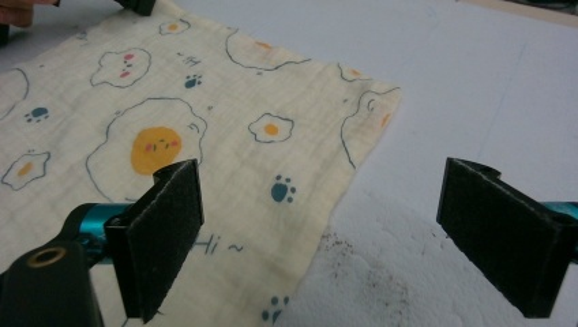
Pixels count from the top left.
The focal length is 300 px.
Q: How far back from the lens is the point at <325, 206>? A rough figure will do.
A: 16 centimeters.
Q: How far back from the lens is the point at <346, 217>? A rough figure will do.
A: 15 centimeters.
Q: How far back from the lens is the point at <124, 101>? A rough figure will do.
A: 22 centimeters.
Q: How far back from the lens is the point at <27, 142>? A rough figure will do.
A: 20 centimeters.
